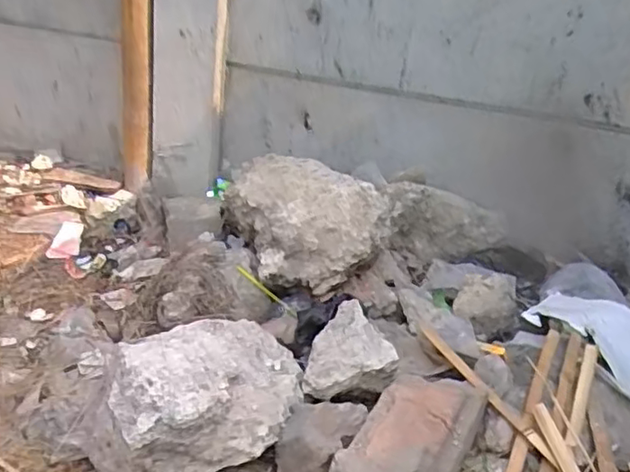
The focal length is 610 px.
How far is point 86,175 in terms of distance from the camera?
1639 millimetres

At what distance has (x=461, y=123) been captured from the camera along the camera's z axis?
153.6 cm

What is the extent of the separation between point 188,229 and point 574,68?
98.0cm

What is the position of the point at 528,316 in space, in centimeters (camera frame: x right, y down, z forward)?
(47.5, 17.9, 136.0)

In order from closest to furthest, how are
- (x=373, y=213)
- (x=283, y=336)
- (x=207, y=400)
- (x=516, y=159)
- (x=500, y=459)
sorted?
(x=207, y=400)
(x=500, y=459)
(x=283, y=336)
(x=373, y=213)
(x=516, y=159)

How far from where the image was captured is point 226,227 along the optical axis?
4.667 ft

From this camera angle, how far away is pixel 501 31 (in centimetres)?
141.9

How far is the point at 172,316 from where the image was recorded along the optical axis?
3.920ft

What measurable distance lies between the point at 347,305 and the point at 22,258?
0.759 meters

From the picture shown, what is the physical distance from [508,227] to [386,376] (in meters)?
0.673

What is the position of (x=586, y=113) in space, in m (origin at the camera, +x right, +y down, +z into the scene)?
(0.628, -0.285, 1.417)

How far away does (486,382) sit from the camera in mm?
1122

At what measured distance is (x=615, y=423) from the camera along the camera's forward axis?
3.639 ft

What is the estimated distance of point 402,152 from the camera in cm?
160.6

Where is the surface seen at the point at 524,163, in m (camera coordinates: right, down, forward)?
(0.523, -0.181, 1.530)

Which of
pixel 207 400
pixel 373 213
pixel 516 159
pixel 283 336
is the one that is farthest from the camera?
pixel 516 159

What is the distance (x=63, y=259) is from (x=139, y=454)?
2.299 feet

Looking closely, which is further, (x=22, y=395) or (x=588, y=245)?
(x=588, y=245)

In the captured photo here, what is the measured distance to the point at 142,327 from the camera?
4.017 ft

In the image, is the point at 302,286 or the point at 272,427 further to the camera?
the point at 302,286

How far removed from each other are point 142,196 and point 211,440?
2.969ft

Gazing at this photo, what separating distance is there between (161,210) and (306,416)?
808 millimetres

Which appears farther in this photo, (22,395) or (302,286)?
(302,286)
